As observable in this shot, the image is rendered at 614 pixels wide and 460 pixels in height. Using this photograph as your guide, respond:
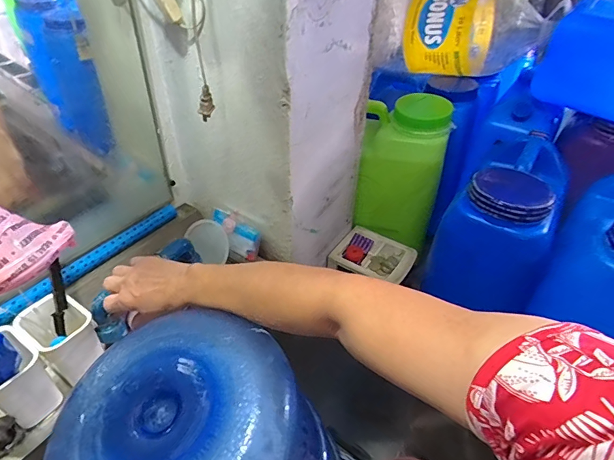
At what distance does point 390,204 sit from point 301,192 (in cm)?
32.0

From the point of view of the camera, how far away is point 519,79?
104.6 centimetres

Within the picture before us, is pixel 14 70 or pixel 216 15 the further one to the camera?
pixel 14 70

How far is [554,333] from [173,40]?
2.022 ft

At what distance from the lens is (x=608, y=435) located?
19.4cm

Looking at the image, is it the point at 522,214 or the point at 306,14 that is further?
the point at 522,214

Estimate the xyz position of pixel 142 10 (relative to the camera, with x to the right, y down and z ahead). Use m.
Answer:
(-0.246, -0.328, 0.597)

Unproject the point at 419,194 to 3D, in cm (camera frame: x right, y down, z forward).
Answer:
(25.2, -8.0, 89.6)

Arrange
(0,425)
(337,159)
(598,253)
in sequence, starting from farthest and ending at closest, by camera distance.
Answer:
(337,159), (598,253), (0,425)

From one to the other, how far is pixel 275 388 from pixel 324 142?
1.371 ft

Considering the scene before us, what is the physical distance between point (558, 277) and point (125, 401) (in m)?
0.61

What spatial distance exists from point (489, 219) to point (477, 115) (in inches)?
16.57

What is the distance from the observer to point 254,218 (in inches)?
29.04

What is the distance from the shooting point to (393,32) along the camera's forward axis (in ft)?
3.66

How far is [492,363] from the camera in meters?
0.25

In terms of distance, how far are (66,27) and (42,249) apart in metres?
1.20

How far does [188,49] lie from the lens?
60.3 cm

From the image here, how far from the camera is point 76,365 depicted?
0.54 metres

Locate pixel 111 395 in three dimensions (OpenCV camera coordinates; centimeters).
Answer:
(-19.8, 16.9, 40.7)

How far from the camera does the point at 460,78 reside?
1001mm

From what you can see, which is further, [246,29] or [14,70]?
[14,70]

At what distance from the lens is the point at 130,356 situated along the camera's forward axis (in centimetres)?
43.8

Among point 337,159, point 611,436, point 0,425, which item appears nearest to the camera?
point 611,436
